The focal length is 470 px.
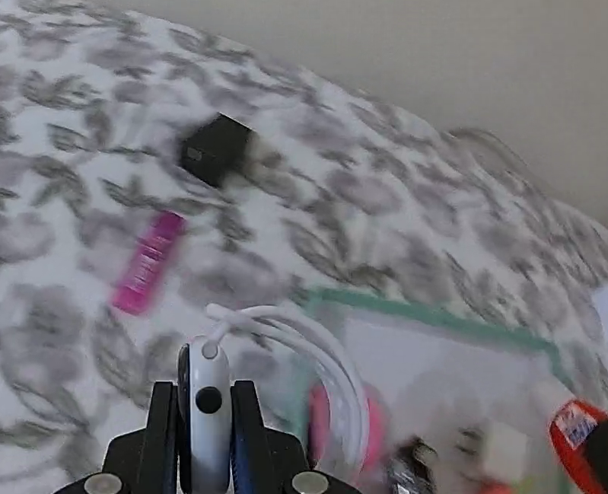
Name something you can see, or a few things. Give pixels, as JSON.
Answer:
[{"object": "clear tray", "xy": [428, 320]}]

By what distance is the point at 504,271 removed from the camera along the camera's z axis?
1.433 feet

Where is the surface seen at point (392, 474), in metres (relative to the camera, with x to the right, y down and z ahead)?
(0.062, 0.140, 0.267)

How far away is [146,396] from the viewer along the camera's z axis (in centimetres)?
26.1

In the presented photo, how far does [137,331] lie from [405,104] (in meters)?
0.425

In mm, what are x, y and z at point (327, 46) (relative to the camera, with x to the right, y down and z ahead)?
(37, -234, 517)

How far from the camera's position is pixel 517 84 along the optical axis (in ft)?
1.642

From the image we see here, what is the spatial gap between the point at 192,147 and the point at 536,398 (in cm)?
35.9

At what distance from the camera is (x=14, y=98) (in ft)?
1.175

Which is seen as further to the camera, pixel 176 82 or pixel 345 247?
pixel 176 82

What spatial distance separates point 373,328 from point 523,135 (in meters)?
0.372

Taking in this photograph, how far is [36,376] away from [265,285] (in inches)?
6.66

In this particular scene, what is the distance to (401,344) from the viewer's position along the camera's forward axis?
0.343 metres

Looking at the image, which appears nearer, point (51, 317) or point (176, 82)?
point (51, 317)

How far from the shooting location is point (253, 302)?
324 mm

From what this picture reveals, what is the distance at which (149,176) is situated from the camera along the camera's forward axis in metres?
0.353

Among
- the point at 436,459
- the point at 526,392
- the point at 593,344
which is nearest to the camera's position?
the point at 436,459

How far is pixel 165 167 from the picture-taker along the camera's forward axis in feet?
1.194
